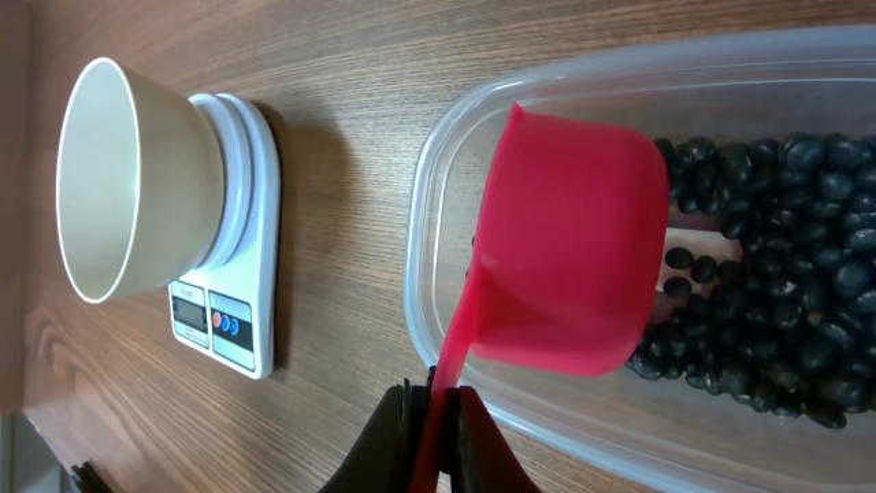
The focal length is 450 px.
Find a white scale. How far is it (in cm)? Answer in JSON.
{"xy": [221, 293], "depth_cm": 35.7}
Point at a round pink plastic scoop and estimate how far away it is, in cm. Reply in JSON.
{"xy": [557, 293], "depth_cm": 12.4}
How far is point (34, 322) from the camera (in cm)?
81.2
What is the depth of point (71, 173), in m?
0.357
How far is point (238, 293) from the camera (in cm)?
33.9
